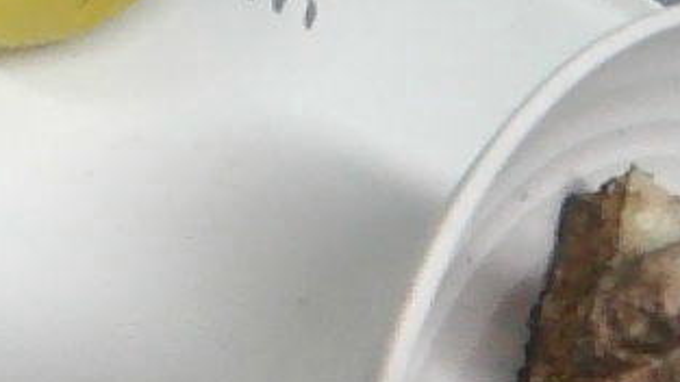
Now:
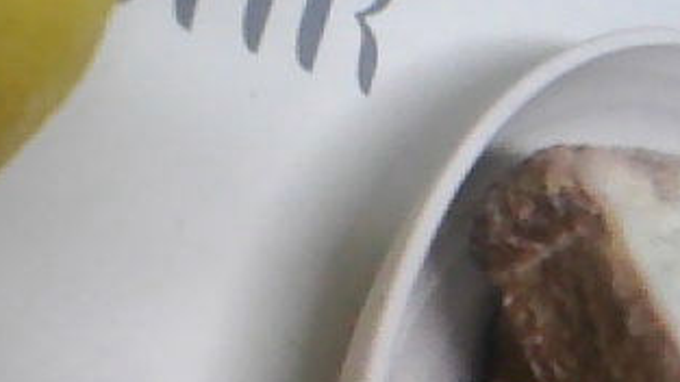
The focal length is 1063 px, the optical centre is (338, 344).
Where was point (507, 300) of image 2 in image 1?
moved
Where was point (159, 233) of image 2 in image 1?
[202, 70]
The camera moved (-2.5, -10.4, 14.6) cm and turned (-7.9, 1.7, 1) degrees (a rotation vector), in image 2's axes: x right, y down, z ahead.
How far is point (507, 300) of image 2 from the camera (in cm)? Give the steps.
Same point in image 1: it moved, so can't triangulate
Depth ≈ 14.2 cm
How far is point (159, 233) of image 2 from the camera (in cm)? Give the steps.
Same point in image 1: (202, 70)
Lens distortion: small
Corrected for the turn = (202, 70) rotated by (7.9, -1.7, -1) degrees = (156, -92)
Shift in y = -92 − 233 = -325 px
Pixels from centre = -92 − 344 = -436 px
Depth = (focal length × move down − pixels from centre × move ahead) / shift = (1063 × (-10.4) − (-436) × 14.6) / (-325) = (-11055.2 − (-6365.6)) / (-325) = -4689.6 / (-325) = 14.4 cm
